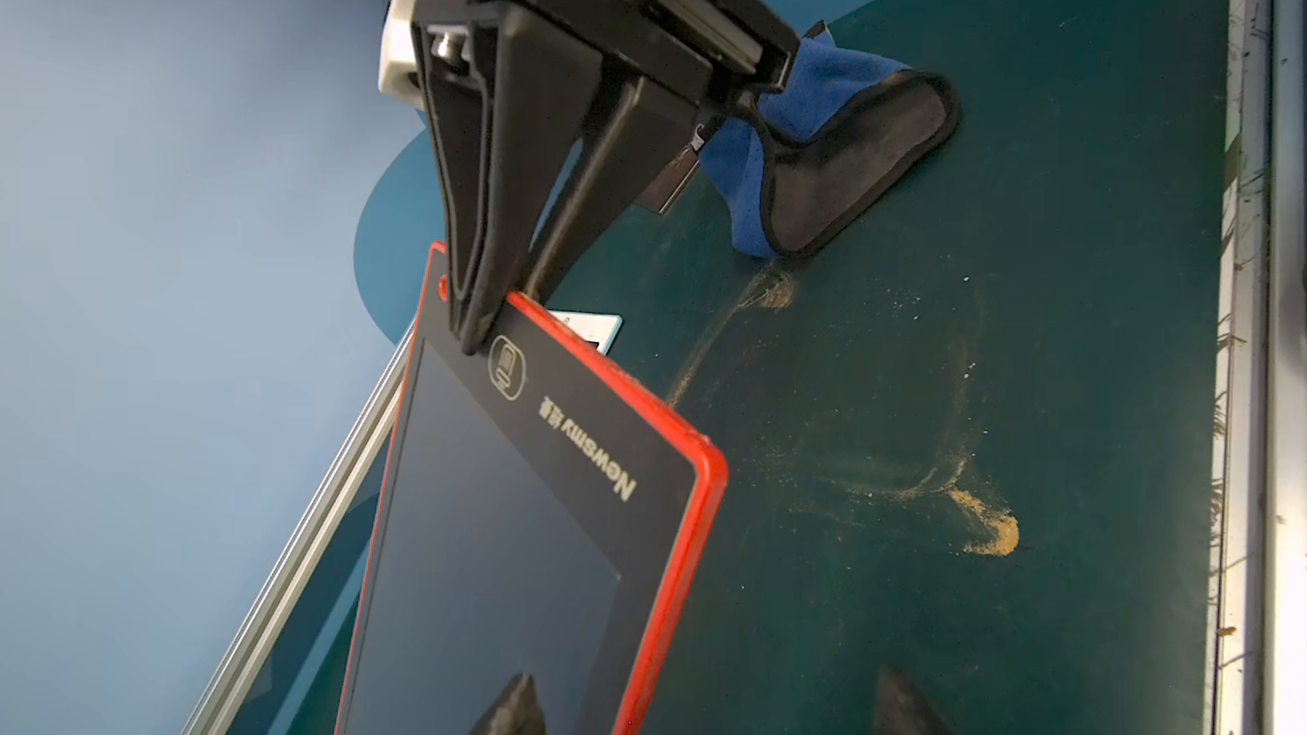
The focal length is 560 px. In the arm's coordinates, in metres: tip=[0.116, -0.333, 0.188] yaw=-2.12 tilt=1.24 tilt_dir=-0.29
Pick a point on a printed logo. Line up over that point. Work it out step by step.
Printed logo: at (505, 365)
Where the gripper would land: (703, 676)
Offset right in the image ~ -0.037 m
Offset up in the image ~ 0.063 m
Image right, in the arm's axes = (cos(yaw), sin(yaw)) = (cos(-2.12), sin(-2.12)) = (-0.522, -0.853)
Image up, in the arm's axes = (-sin(yaw), cos(yaw)) = (0.853, -0.522)
Move = offset right * image right + offset up * image up = -0.037 * (-0.522, -0.853) + 0.063 * (0.853, -0.522) = (0.073, -0.001) m
Target = tip + move = (0.116, -0.333) + (0.073, -0.001) = (0.189, -0.334) m
Length of the move = sqrt(0.073**2 + (-0.001)**2) = 0.073 m
Already lined up (within 0.02 m)? 0.073 >= 0.02, so no
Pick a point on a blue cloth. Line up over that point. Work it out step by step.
Blue cloth: at (829, 168)
Where the gripper would land: (703, 676)
Offset right in the image ~ 0.000 m
Offset up in the image ~ 0.328 m
Image right, in the arm's axes = (cos(yaw), sin(yaw)) = (cos(-2.12), sin(-2.12)) = (-0.522, -0.853)
Image up, in the arm's axes = (-sin(yaw), cos(yaw)) = (0.853, -0.522)
Move = offset right * image right + offset up * image up = 0.000 * (-0.522, -0.853) + 0.328 * (0.853, -0.522) = (0.280, -0.171) m
Target = tip + move = (0.116, -0.333) + (0.280, -0.171) = (0.396, -0.504) m
Length of the move = sqrt(0.280**2 + (-0.171)**2) = 0.328 m
Already lined up (within 0.02 m)? 0.328 >= 0.02, so no
